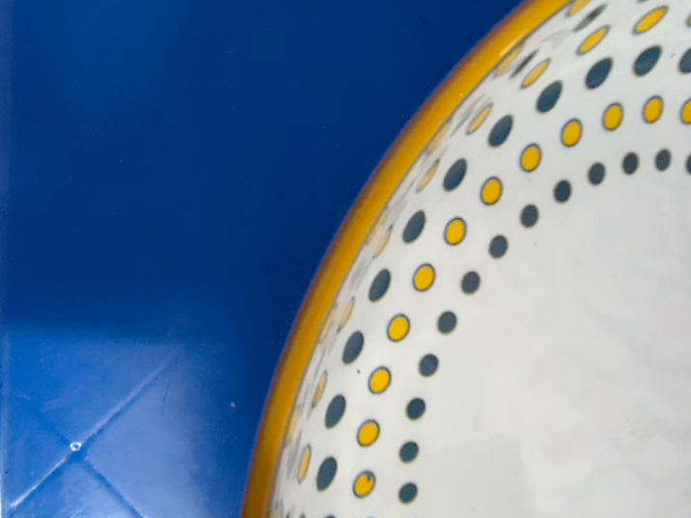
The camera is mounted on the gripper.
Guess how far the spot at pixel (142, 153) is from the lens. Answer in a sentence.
I'd estimate 4.6 in.
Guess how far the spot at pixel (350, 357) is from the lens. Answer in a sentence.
I'd estimate 5.4 in.
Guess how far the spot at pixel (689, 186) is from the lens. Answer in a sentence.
I'd estimate 6.5 in.
